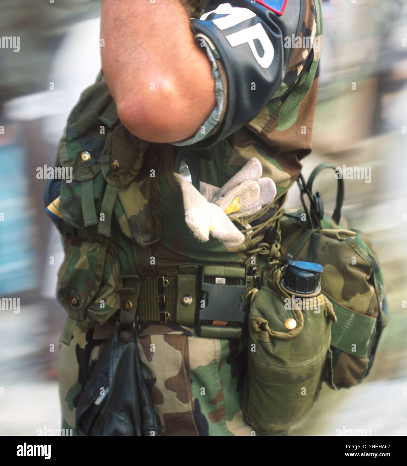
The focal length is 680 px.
* **the white work glove @ (226, 203)_width:** 11.3 centimeters
* **camera depth of the white work glove @ (226, 203):** 79.9 centimeters
* **camera range to the camouflage trousers @ (169, 377):** 84.2 centimeters
* **the black quick-release buckle @ (221, 303) est. width:** 6.6 centimeters
* **longest side of the black quick-release buckle @ (221, 303):** 9.6 centimeters
